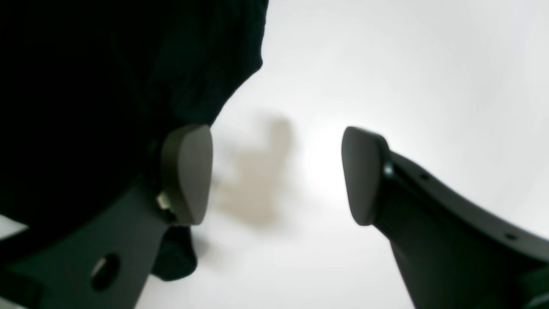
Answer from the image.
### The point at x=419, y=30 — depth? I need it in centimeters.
14.7 centimeters

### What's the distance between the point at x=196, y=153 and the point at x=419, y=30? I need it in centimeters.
15.5 centimeters

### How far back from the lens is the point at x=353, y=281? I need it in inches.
6.5 inches

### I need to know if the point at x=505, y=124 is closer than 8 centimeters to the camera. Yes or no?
No

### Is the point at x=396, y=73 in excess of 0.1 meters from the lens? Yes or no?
Yes

